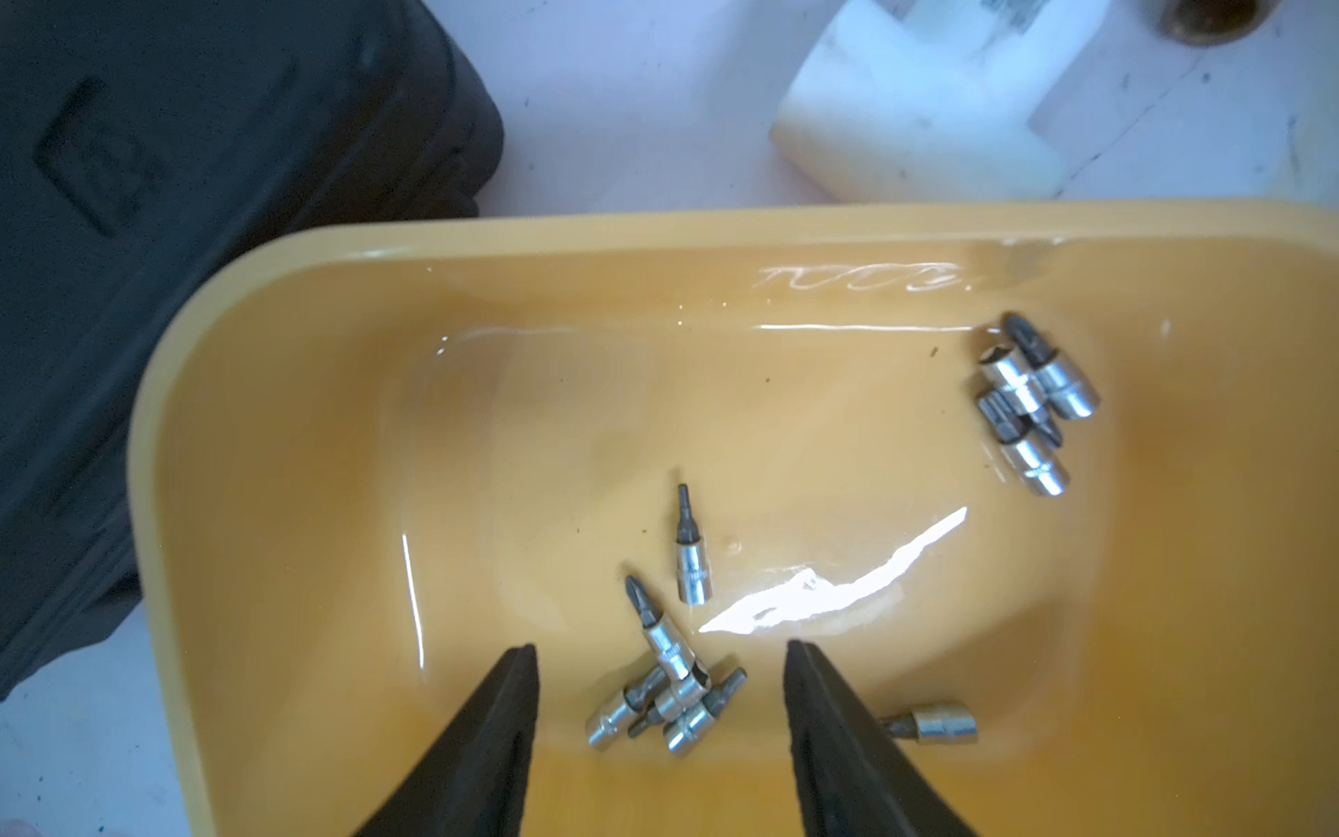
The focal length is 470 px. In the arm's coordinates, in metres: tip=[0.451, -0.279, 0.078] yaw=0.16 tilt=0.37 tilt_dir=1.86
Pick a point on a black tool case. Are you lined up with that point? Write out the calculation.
Black tool case: pixel (202, 126)
Spot straight below the gripper: (670, 555)
Gap right in the image ~ -0.079 m
Gap up in the image ~ 0.097 m
Image right, in the arm's axes = (cos(yaw), sin(yaw)) = (cos(0.16), sin(0.16)) = (0.987, 0.159)
Image up, in the arm's axes = (-sin(yaw), cos(yaw)) = (-0.159, 0.987)
Move = gap right * image right + gap up * image up = -0.079 * (0.987, 0.159) + 0.097 * (-0.159, 0.987) = (-0.093, 0.083) m
Target = tip + move = (0.451, -0.279) + (-0.093, 0.083) = (0.358, -0.196) m
Distance to move = sqrt((-0.093)**2 + 0.083**2) = 0.125 m
Lined up (within 0.02 m)? 0.125 >= 0.02, so no
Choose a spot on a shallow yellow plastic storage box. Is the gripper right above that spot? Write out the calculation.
Shallow yellow plastic storage box: pixel (429, 408)
Spot straight below the gripper: (670, 555)
Gap right in the image ~ -0.075 m
Gap up in the image ~ 0.044 m
Image right, in the arm's axes = (cos(yaw), sin(yaw)) = (cos(0.16), sin(0.16)) = (0.987, 0.159)
Image up, in the arm's axes = (-sin(yaw), cos(yaw)) = (-0.159, 0.987)
Move = gap right * image right + gap up * image up = -0.075 * (0.987, 0.159) + 0.044 * (-0.159, 0.987) = (-0.081, 0.032) m
Target = tip + move = (0.451, -0.279) + (-0.081, 0.032) = (0.370, -0.247) m
Distance to move = sqrt((-0.081)**2 + 0.032**2) = 0.087 m
Lined up (within 0.02 m)? 0.087 >= 0.02, so no
